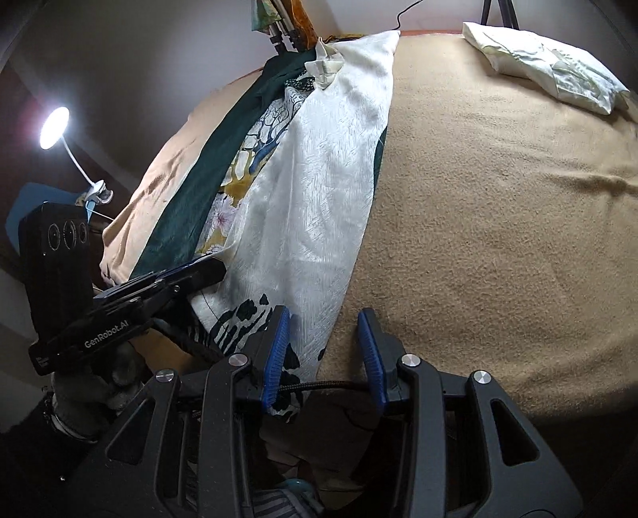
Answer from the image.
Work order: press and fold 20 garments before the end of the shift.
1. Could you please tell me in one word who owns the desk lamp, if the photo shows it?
Unknown
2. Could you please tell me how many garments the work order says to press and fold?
The work order says to press and fold 20 garments.
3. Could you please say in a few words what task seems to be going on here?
Handling or folding fabric
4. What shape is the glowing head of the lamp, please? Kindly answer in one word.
Round
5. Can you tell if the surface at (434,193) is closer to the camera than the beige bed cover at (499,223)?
no
